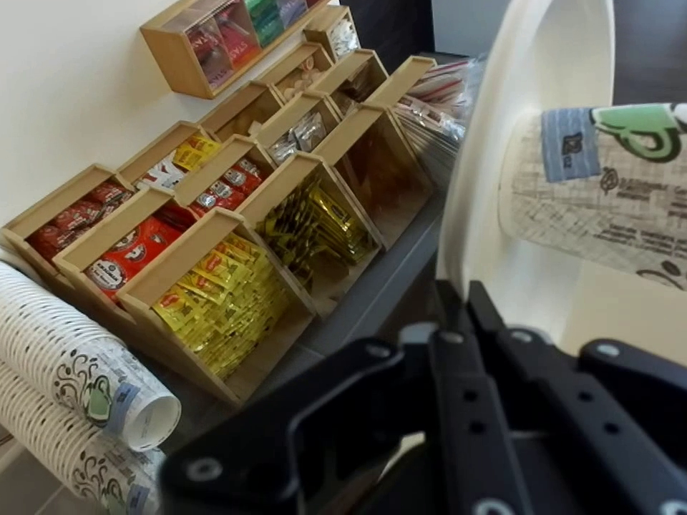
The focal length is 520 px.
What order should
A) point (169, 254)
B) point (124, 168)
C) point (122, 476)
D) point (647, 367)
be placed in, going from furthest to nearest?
point (124, 168), point (169, 254), point (122, 476), point (647, 367)

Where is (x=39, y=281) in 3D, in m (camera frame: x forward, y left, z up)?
(0.760, 0.432, -0.034)

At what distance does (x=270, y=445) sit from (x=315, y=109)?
87.8 centimetres

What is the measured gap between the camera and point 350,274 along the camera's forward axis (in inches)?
31.45

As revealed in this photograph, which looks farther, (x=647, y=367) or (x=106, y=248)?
(x=106, y=248)

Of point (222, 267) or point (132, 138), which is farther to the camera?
point (132, 138)

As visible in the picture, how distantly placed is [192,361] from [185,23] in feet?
1.64

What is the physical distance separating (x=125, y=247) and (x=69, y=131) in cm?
21.4

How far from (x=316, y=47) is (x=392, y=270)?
52.6 cm

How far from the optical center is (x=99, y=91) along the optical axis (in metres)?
0.78

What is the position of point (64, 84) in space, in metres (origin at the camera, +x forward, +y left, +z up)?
(0.737, 0.385, 0.239)

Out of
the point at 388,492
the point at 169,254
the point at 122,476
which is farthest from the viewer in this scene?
the point at 169,254

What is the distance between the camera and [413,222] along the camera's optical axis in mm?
887

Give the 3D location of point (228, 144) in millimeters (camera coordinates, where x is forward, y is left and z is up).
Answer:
(827, 179, 176)

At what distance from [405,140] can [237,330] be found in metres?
0.43

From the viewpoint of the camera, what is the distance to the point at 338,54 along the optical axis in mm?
1102

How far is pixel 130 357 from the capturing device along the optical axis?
549 millimetres

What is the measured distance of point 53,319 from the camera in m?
0.58

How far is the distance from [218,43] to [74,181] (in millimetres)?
300

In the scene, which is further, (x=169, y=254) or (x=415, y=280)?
(x=415, y=280)

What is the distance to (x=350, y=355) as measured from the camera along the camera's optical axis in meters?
0.12

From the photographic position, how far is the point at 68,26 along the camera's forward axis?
0.72 m

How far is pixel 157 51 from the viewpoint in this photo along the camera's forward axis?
2.678 feet
